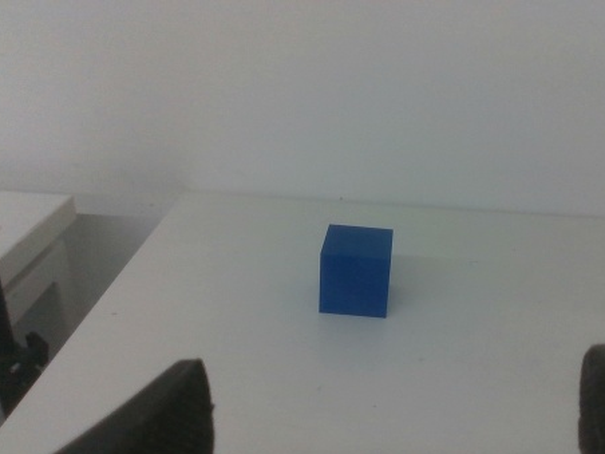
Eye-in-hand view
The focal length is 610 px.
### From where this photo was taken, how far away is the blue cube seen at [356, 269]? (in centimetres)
~44.0 cm

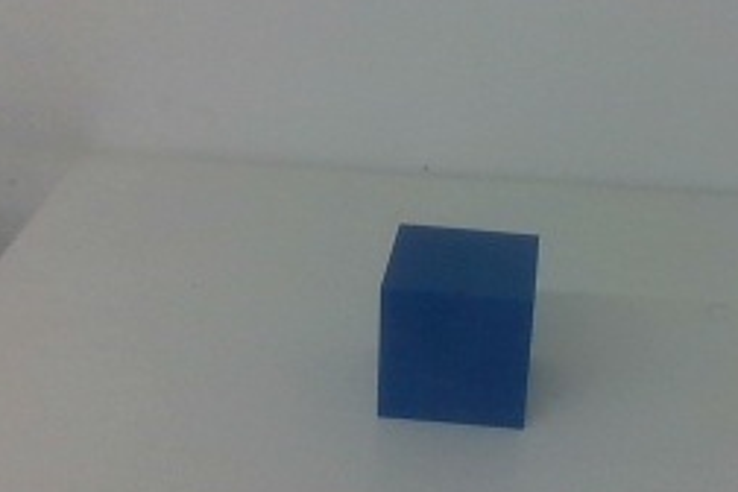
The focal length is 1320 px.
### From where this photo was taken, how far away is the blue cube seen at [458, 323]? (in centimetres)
~44.1 cm

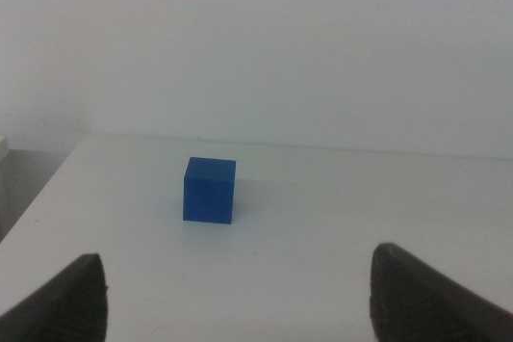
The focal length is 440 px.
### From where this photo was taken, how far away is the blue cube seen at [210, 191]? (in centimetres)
~44.2 cm

